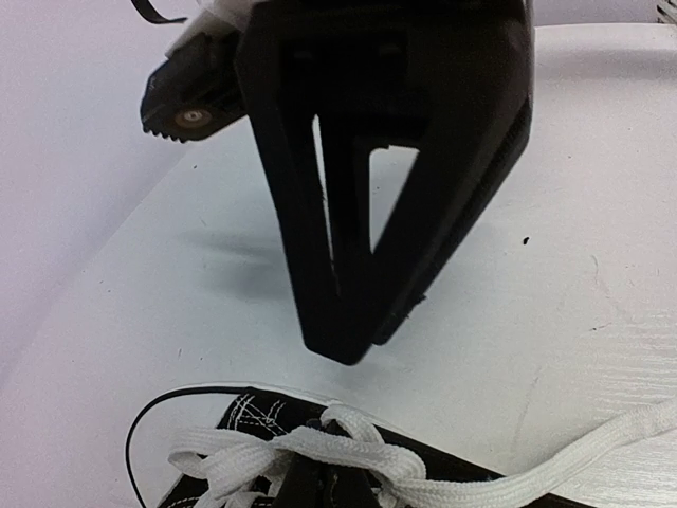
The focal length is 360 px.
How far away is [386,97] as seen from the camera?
0.068 metres

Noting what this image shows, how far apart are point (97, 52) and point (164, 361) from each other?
1.777 ft

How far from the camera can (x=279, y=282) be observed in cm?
22.7

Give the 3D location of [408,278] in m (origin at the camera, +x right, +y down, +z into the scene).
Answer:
(0.016, 0.006, 0.070)

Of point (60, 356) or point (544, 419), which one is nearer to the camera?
point (544, 419)

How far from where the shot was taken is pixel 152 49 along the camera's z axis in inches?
20.98

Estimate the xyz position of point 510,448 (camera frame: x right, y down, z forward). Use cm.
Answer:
(6.6, 7.3, 10.6)

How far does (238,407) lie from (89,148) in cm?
54.1

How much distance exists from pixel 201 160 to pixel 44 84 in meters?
0.301

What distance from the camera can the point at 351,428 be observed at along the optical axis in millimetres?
86

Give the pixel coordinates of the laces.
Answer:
(317,450)

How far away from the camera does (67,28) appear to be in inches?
15.86

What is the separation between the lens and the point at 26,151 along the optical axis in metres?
0.396

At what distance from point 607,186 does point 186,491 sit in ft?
0.813

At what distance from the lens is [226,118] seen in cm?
14.1

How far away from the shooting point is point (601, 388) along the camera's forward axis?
0.334 feet

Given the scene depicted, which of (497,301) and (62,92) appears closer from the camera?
(497,301)

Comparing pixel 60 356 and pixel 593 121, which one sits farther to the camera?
pixel 60 356
